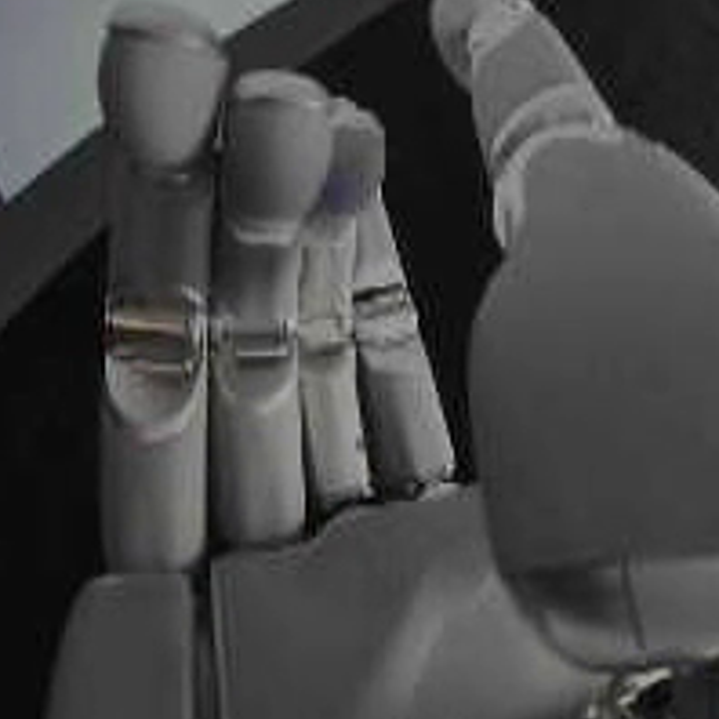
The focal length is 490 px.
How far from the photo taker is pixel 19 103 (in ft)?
0.44

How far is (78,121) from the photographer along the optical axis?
17.4cm

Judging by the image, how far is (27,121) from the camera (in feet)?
0.47

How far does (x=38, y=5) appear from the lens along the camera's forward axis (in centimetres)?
10.7

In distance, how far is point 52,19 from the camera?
0.12m

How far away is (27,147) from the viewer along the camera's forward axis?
0.16m

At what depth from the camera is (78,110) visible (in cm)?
16.7
